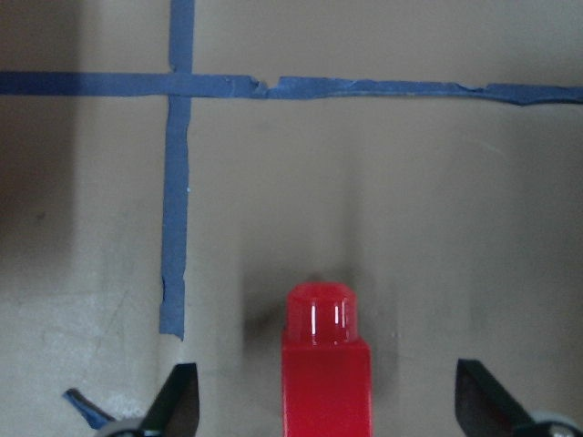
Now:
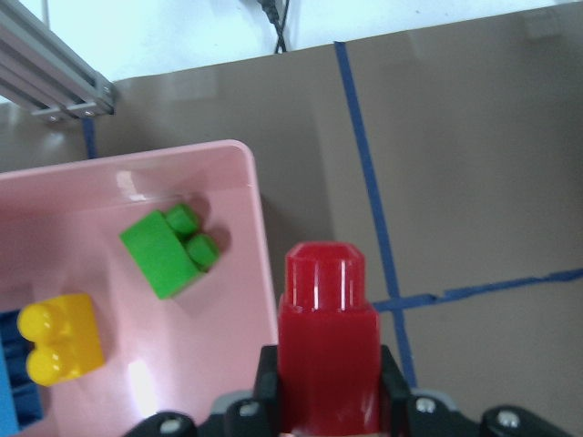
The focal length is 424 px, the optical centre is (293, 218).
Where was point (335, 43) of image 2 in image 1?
out of view
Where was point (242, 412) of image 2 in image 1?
on the gripper
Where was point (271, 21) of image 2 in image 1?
out of view
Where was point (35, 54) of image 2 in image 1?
out of view
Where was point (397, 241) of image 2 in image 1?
out of view
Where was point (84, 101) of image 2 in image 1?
out of view
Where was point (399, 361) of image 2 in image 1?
[161, 192]
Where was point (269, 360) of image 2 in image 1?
on the gripper
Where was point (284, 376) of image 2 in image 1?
moved
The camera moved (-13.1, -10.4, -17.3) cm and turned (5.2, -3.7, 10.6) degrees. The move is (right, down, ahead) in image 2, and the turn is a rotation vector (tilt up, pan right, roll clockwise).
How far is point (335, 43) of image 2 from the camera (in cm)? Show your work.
Same point in image 1: out of view, so can't triangulate
Estimated depth: about 38.9 cm
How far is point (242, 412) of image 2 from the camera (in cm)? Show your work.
Same point in image 1: it moves with the camera, so can't triangulate
Estimated depth: about 11.0 cm
